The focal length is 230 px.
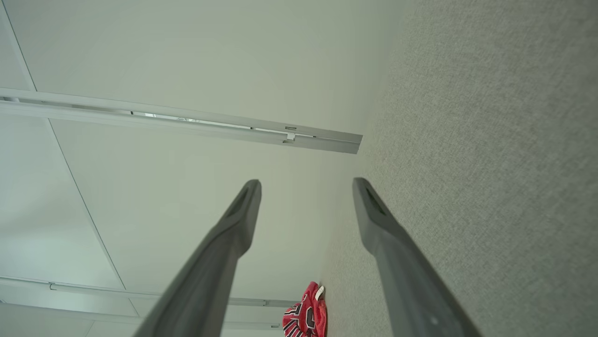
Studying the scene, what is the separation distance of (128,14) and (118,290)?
1369mm

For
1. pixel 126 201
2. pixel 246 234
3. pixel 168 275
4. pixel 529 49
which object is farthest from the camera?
pixel 168 275

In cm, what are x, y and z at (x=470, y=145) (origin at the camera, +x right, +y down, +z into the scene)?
(13.1, -1.7, 17.5)

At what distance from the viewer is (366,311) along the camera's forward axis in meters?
0.314

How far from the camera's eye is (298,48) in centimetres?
61.6

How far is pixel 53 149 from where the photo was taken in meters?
0.769

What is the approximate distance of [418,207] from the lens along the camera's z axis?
22.8 centimetres

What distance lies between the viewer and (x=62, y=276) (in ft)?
3.835

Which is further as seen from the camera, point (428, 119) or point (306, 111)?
point (306, 111)

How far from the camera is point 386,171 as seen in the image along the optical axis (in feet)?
0.983

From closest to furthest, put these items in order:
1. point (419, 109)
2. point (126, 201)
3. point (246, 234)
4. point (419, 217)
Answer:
point (246, 234) < point (419, 217) < point (419, 109) < point (126, 201)

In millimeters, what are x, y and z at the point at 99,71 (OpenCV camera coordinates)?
(-579, -280, 645)

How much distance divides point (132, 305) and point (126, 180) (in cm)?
94.1

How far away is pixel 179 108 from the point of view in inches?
27.70

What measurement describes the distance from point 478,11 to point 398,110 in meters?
0.126

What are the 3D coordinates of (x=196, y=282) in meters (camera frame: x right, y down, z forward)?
(-0.028, 0.031, 0.063)

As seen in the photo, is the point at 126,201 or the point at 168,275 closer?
the point at 126,201

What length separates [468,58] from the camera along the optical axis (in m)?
0.185

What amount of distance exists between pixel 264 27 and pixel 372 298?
0.633 m

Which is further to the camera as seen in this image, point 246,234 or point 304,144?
point 304,144

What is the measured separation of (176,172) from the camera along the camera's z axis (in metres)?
0.830

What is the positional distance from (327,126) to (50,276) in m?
1.667

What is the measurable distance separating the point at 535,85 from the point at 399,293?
156 millimetres
